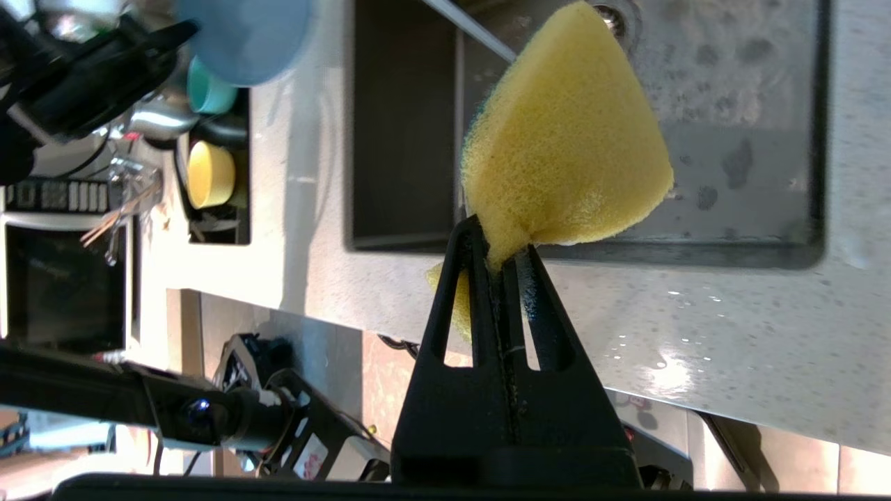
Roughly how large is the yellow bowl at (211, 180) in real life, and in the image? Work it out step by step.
Actual span ≈ 11.6 cm
Edges: (211, 145), (211, 206)
Span in pixels = 206 - 145 = 61 px
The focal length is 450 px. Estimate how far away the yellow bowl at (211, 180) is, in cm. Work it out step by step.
Depth = focal length * actual span / span in pixels = 450 * 11.6 / 61 = 85.6 cm
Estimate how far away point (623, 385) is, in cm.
34.3
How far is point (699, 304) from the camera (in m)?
0.309
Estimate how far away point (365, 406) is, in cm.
215.4
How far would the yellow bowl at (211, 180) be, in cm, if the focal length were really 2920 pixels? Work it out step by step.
Depth = focal length * actual span / span in pixels = 2920 * 11.6 / 61 = 555.3 cm
